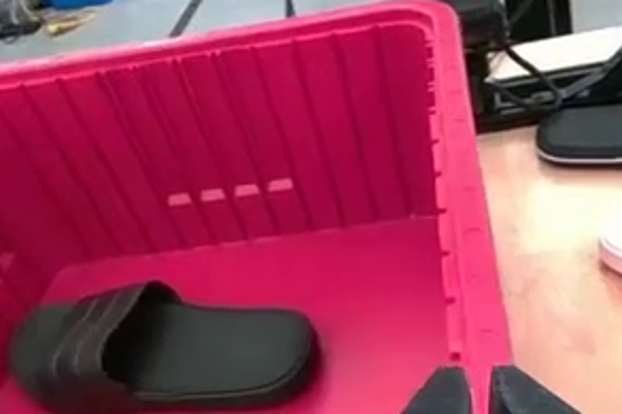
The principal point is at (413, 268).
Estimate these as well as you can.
so where's the flip-flop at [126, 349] relative to the camera? x, y, z please, in centimeters, axes x forward, y left, z up.
Answer: (52.7, 22.0, -6.3)
